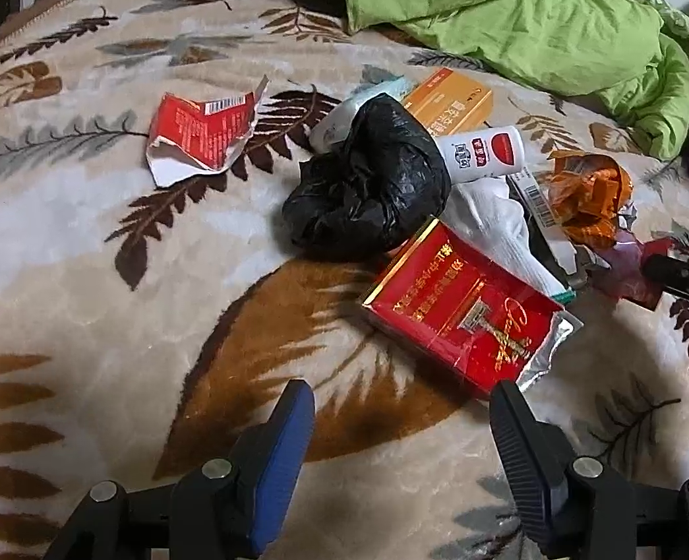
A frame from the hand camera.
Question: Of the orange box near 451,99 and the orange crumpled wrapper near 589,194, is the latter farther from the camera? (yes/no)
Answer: No

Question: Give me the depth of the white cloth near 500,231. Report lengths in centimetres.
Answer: Roughly 19.3 cm

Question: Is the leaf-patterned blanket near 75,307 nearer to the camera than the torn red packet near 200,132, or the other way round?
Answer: The leaf-patterned blanket

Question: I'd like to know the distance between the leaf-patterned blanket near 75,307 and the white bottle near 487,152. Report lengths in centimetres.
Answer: Roughly 22.6 cm

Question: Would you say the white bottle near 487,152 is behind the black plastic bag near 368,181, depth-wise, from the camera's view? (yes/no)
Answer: Yes

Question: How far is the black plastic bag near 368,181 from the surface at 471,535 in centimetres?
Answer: Roughly 15.8 cm

